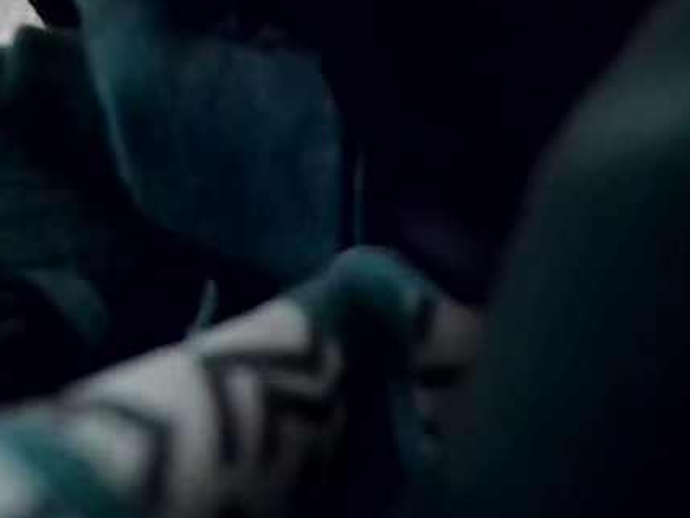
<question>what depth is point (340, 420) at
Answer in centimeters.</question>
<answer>Around 7.6 cm.</answer>
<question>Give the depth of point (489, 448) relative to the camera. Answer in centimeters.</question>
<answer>I'd say 6.0 cm.</answer>
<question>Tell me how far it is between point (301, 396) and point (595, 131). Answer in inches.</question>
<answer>They're about 2.0 in apart.</answer>
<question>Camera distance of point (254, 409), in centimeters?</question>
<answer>6.6 cm.</answer>
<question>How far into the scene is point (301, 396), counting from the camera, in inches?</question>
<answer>2.8 in from the camera.</answer>
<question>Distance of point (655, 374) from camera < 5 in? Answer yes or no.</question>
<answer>yes</answer>
